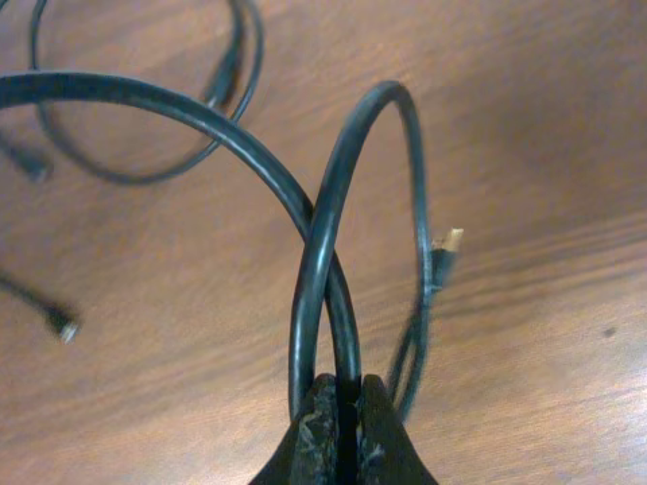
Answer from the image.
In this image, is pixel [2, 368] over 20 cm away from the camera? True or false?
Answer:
true
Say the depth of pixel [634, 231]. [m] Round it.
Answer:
0.27 m from the camera.
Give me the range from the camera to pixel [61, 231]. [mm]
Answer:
The camera is 380 mm from pixel [61, 231].
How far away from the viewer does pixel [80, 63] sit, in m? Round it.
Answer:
The depth is 0.40 m.
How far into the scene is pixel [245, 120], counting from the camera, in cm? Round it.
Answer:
It's 35 cm away.
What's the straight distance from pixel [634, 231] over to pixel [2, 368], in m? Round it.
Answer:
~0.49 m
